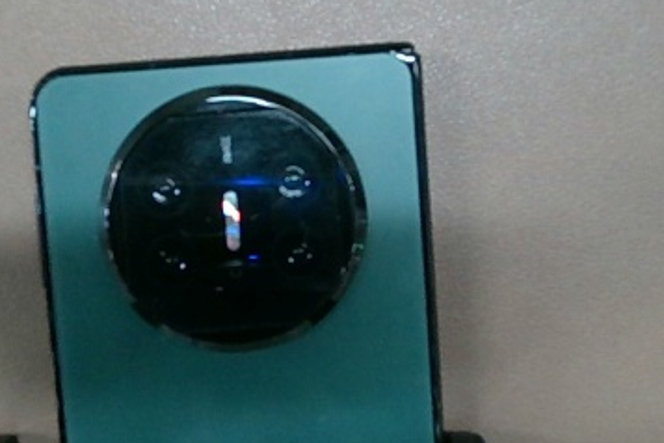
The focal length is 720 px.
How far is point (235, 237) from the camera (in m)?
0.126
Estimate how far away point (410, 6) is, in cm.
13.9
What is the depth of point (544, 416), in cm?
14.4
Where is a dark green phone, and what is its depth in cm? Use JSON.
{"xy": [237, 211], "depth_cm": 12.6}
